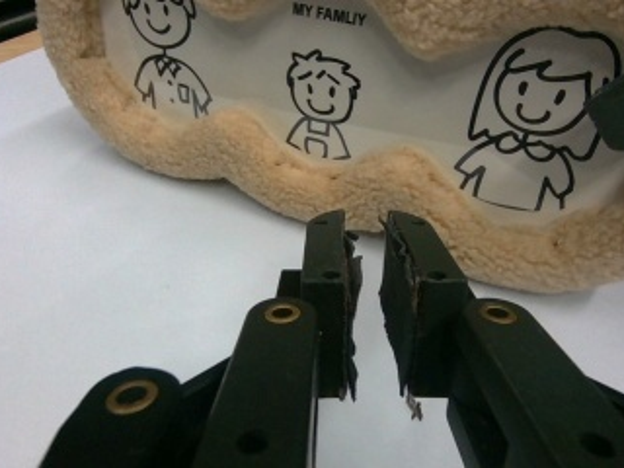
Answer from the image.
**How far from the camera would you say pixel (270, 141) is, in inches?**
Depth: 8.0 in.

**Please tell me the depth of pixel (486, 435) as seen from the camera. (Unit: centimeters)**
Maybe 6.7 cm.

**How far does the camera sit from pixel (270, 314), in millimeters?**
Its depth is about 74 mm.

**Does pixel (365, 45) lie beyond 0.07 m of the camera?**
yes

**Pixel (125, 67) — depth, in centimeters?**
Looks like 23.8 cm.

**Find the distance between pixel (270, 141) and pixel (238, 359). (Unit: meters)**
Just about 0.153 m.

